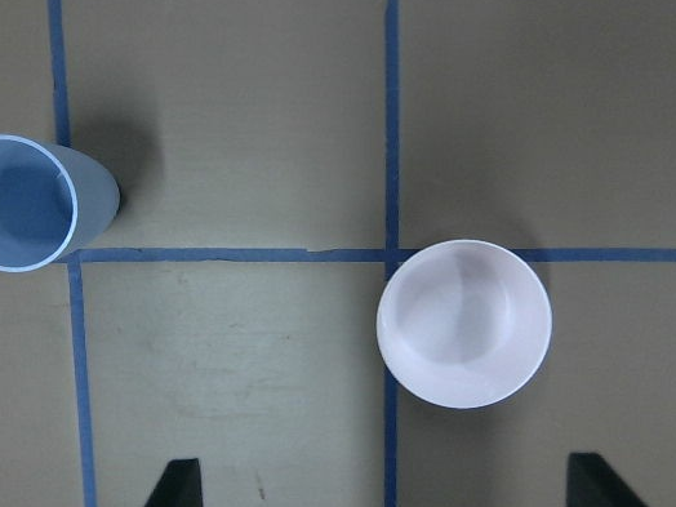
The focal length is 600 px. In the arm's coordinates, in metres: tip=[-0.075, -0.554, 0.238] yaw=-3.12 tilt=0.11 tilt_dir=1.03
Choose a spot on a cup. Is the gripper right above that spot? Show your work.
Cup: at (25, 200)
Where the gripper would land: (373, 266)
Offset right in the picture ≈ -0.213 m
Offset up in the picture ≈ 0.051 m
Picture right, in the arm's axes = (cos(yaw), sin(yaw)) = (cos(-3.12), sin(-3.12)) = (-1.000, -0.022)
Picture up, in the arm's axes = (-sin(yaw), cos(yaw)) = (0.022, -1.000)
Move = offset right × picture right + offset up × picture up = -0.213 × (-1.000, -0.022) + 0.051 × (0.022, -1.000) = (0.214, -0.046) m
Goal = tip + move = (-0.075, -0.554) + (0.214, -0.046) = (0.139, -0.600) m
Length of the move = √(0.214² + (-0.046)²) = 0.219 m
Lined up (within 0.02 m)? 0.219 ≥ 0.02, so no
